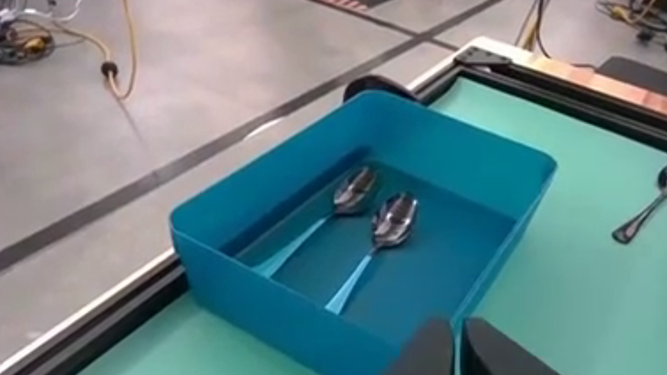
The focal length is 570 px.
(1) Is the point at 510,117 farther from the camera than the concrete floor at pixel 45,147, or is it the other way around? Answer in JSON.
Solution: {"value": "concrete floor at pixel 45,147"}
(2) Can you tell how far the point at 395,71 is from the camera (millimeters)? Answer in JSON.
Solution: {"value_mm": 2822}
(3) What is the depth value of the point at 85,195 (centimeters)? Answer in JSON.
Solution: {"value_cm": 189.1}
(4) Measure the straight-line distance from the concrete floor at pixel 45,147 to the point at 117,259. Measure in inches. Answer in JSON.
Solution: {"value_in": 25.8}
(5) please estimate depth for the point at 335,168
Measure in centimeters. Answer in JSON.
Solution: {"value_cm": 51.6}
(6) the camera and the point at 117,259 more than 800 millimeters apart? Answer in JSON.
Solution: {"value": true}
